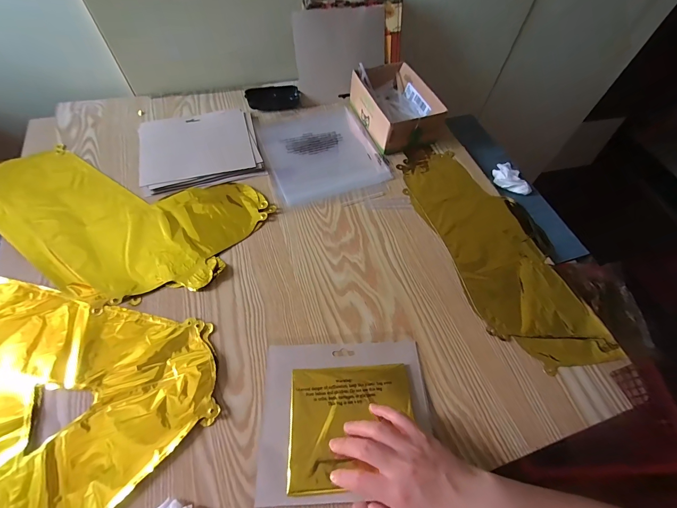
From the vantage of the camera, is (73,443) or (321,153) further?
(321,153)

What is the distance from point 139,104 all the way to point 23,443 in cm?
61.8

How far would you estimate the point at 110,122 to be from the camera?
0.628 m

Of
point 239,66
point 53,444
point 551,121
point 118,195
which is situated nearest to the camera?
point 53,444

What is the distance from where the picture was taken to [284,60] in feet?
2.293

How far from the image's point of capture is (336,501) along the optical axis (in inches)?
12.54

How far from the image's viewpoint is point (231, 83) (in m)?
0.720

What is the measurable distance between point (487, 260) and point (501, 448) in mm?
262

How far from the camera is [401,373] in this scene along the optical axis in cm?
38.2

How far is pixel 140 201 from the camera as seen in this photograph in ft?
1.723

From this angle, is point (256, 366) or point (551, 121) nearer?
point (256, 366)

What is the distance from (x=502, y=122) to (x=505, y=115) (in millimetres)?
30

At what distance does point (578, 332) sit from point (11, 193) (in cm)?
89.8

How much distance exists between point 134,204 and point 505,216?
0.639 metres

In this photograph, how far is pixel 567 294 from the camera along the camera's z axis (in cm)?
46.8

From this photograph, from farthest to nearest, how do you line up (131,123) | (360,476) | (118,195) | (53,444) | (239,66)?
1. (239,66)
2. (131,123)
3. (118,195)
4. (53,444)
5. (360,476)

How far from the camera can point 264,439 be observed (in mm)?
345

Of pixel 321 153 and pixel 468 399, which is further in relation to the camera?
pixel 321 153

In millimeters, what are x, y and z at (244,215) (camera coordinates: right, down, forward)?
(-157, -64, 517)

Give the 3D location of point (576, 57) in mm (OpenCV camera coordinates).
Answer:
(761, -627, 982)

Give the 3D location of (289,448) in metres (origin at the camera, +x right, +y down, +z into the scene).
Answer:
(-0.054, 0.213, 0.338)

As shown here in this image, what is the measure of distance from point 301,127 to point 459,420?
590 millimetres

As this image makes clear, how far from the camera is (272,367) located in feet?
1.276
